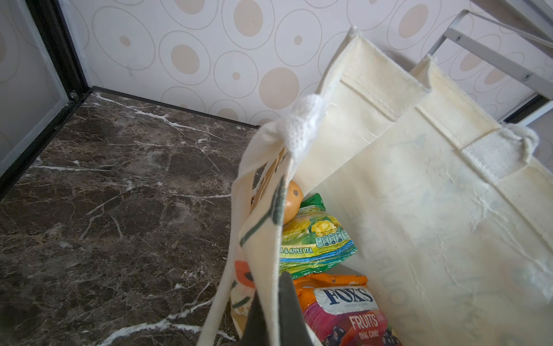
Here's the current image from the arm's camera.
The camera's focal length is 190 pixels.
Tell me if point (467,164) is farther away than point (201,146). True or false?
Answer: false
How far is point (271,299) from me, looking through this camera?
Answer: 0.065 meters, roughly.
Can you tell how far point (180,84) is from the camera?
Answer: The camera is 0.459 meters from point (180,84).
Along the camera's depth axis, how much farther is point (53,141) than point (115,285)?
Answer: It's 0.076 meters farther away.
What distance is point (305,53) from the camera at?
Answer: 0.443 meters, roughly.
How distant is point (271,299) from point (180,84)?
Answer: I get 0.510 meters.
